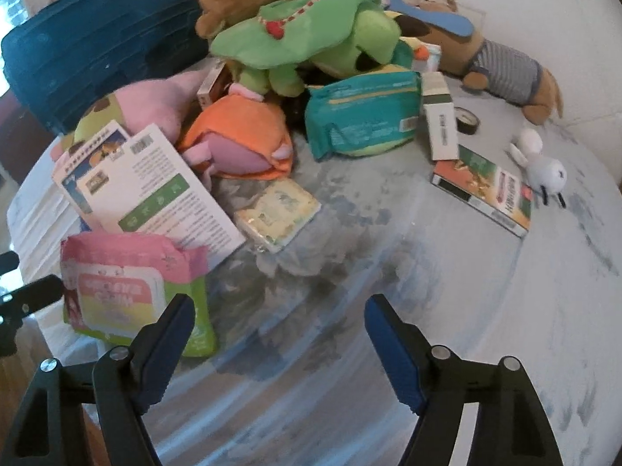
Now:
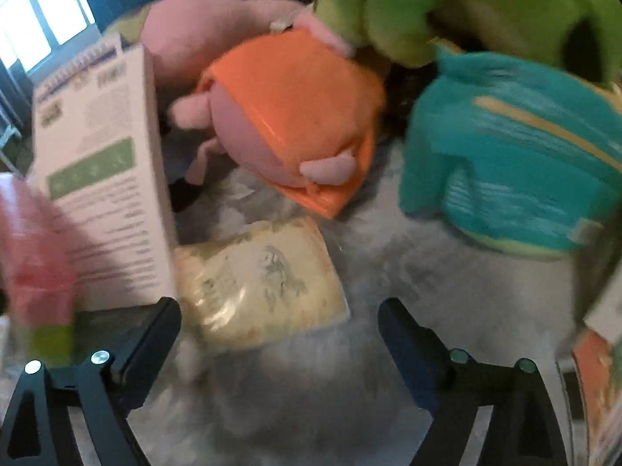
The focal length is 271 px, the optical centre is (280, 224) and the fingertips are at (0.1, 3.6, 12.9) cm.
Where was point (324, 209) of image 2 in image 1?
[284, 172]
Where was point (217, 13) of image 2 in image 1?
[162, 92]
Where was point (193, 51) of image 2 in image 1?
[170, 120]
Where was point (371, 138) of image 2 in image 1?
[287, 134]
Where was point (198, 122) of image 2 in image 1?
[204, 158]
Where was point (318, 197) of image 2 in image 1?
[280, 167]
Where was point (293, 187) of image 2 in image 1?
[267, 169]
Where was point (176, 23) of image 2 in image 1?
[145, 105]
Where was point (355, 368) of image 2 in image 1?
[337, 223]
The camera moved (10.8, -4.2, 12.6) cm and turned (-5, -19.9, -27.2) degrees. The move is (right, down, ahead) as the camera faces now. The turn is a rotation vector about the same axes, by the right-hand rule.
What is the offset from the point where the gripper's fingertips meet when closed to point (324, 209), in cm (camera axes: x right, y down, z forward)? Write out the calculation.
In image 1: (284, 172)
Lens distortion: small
Corrected for the turn = (284, 172) rotated by (5, 19.9, 27.2) degrees = (413, 174)
Parallax in x = 413 - 324 = 89 px
Pixels from centre = 413 - 280 = 133 px
Depth = (focal length * move right - pixels from centre * move ahead) / parallax = (271 * 10.8 - 133 * 12.6) / 89 = (2926.8 - 1675.8) / 89 = 1251 / 89 = 14.1 cm
Right of the camera = (x - centre x) * depth / focal length = (324 - 280) * 14.1 / 271 = 2.3 cm
Down from the camera = (y - centre y) * depth / focal length = (209 - 224) * 14.1 / 271 = -0.8 cm
From the fingertips = (right, down, depth) - fingertips = (2.3, -0.8, 14.1) - (0.1, 3.6, 12.9) = (2.2, -4.4, 1.2) cm
Would closing now pinch that exact spot? no
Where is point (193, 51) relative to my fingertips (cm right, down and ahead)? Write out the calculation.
In image 1: (170, 120)
Lens distortion: significant, but it mostly cancels in the depth
Corrected for the turn = (170, 120) rotated by (5, 19.9, 27.2) degrees = (328, 80)
Parallax in x = 328 - 193 = 135 px
Pixels from centre = 328 - 280 = 48 px
Depth = (focal length * move right - pixels from centre * move ahead) / parallax = (271 * 10.8 - 48 * 12.6) / 135 = (2926.8 - 604.8) / 135 = 2322 / 135 = 17.2 cm
Right of the camera: about -6.8 cm
Down from the camera: about -13.5 cm
From the fingertips = (right, down, depth) - fingertips = (-6.8, -13.5, 17.2) - (0.1, 3.6, 12.9) = (-6.9, -17.1, 4.3) cm
Would closing now pinch that exact spot? no
